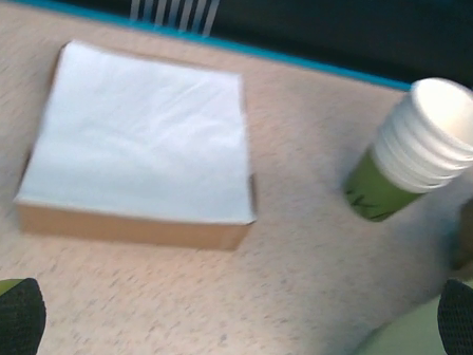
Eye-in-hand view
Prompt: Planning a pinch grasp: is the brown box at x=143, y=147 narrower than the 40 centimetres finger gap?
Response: Yes

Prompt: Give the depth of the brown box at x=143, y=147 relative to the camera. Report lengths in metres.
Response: 0.395

